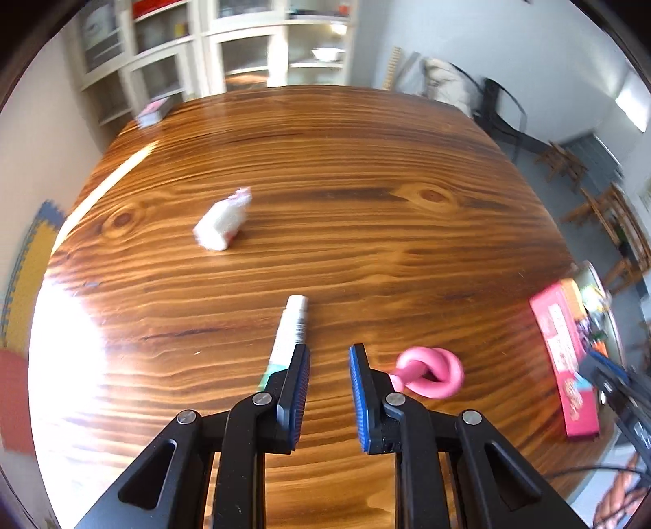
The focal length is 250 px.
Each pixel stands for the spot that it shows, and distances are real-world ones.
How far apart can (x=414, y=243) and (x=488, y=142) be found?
47.4 cm

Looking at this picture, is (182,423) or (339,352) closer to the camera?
(182,423)

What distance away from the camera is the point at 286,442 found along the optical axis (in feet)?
0.197

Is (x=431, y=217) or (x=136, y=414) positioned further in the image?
(x=431, y=217)

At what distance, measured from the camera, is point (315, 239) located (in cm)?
26.5

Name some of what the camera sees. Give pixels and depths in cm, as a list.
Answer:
- pink knotted foam toy (431, 372): 19.8 cm
- white tissue packet (223, 224): 22.6 cm
- small box (153, 113): 36.3 cm

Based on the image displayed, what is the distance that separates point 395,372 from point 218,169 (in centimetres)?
34.1

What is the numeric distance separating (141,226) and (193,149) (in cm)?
17.2

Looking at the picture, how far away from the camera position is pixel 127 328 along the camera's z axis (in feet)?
0.649

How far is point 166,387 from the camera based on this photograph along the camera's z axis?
0.593ft

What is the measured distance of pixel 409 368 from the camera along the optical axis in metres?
0.189

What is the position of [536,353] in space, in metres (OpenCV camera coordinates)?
(0.261, 0.085, 0.229)

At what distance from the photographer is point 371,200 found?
301mm

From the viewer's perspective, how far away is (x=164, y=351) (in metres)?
0.195

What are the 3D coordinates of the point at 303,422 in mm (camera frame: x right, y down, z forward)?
(-22, 113, 185)

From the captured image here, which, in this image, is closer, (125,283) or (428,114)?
(125,283)

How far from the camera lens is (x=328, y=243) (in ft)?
0.867

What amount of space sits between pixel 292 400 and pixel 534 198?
1.949ft
